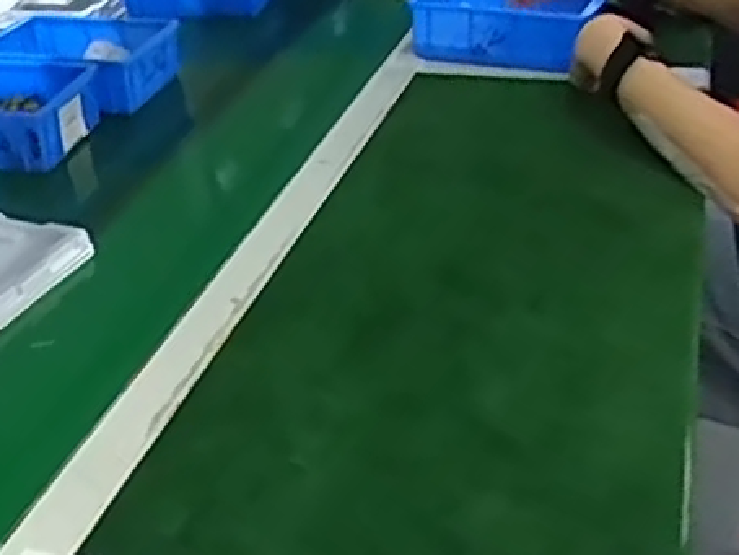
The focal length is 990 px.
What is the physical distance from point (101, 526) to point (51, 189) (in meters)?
0.51

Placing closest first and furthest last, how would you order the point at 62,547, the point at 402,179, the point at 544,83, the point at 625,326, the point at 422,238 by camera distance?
the point at 62,547 → the point at 625,326 → the point at 422,238 → the point at 402,179 → the point at 544,83

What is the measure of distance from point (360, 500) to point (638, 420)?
0.566 ft

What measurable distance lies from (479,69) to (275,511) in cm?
68.3

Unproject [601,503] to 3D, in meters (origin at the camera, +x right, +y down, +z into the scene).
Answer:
(0.117, 0.115, 0.513)

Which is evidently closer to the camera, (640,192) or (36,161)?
(640,192)

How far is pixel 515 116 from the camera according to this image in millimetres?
969

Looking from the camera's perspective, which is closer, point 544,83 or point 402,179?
point 402,179

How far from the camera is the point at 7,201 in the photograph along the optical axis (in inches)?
37.58

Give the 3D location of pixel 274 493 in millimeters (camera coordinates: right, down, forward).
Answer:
(-52, 118, 540)

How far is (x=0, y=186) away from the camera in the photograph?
3.115 feet

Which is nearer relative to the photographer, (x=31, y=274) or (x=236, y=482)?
(x=236, y=482)

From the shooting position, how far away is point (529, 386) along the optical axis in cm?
61.6

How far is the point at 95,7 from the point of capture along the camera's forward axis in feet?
4.35

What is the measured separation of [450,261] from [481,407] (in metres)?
0.19

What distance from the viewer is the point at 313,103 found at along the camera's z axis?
1640 mm

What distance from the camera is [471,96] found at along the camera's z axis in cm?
102.3

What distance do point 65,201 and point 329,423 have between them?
1.605 feet

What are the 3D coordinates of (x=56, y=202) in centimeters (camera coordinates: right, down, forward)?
(-31.0, -7.4, 96.3)

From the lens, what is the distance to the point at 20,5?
1336mm

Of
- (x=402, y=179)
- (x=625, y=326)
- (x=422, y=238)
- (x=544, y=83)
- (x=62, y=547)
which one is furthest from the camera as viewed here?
(x=544, y=83)

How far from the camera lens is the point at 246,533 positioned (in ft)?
1.71

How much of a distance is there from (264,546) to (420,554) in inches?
3.19
